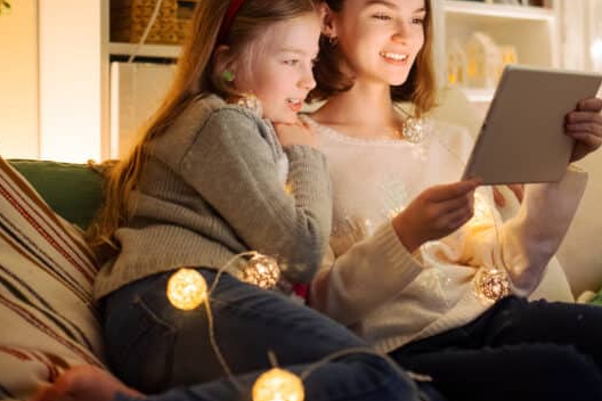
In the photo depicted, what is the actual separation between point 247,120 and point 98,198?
0.42 metres

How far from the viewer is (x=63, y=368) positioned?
143 centimetres

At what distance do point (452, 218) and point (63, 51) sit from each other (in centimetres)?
160

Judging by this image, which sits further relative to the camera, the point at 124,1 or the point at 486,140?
the point at 124,1

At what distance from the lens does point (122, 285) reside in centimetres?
155

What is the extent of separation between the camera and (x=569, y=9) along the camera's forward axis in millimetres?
3443

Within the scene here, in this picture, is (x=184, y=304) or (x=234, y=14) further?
(x=234, y=14)

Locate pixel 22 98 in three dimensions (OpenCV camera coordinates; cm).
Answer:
(-74, -27, 304)

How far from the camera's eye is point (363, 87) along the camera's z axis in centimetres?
198

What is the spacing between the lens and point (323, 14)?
1967mm

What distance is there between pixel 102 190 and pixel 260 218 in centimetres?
48

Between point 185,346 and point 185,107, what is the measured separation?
0.40 m

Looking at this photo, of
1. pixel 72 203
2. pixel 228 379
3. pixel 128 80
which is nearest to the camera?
pixel 228 379

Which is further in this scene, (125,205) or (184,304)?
(125,205)

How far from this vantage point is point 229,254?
154cm

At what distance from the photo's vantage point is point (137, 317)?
1504mm

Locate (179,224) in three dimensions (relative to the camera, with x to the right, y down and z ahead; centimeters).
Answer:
(-17, 3, 157)

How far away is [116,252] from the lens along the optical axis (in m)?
1.72

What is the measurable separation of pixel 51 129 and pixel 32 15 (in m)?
0.32

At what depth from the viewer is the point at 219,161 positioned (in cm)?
156

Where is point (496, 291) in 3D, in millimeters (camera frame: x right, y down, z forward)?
(299, 139, 1705)

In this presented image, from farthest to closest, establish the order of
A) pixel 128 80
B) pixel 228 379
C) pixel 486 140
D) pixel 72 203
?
pixel 128 80 → pixel 72 203 → pixel 486 140 → pixel 228 379

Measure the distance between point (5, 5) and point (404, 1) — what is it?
1.39m
